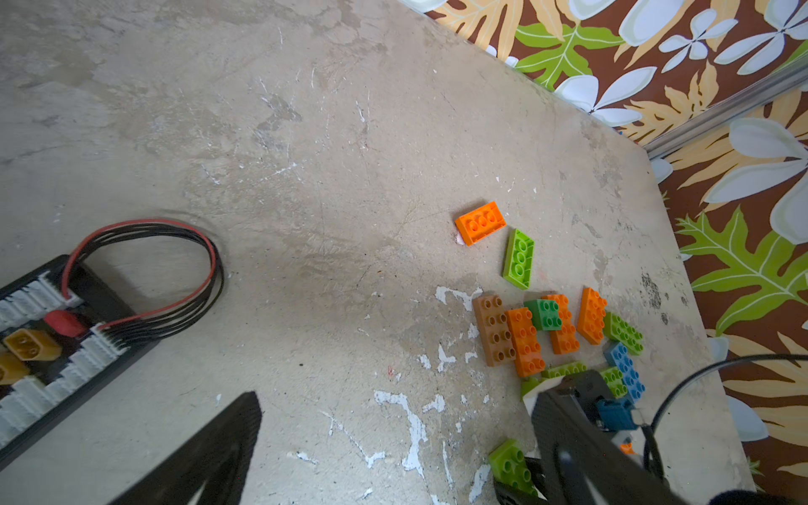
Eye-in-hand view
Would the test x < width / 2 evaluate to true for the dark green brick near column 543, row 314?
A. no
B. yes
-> A
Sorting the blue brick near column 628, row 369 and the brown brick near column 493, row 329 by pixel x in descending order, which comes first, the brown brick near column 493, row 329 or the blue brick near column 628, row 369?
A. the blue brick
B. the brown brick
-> A
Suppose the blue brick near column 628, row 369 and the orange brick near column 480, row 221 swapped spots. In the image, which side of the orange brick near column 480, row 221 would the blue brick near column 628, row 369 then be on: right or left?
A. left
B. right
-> A
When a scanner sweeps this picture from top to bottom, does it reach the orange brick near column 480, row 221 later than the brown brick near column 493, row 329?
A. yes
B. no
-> B
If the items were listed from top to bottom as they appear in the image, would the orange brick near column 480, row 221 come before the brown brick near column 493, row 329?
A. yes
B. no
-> A
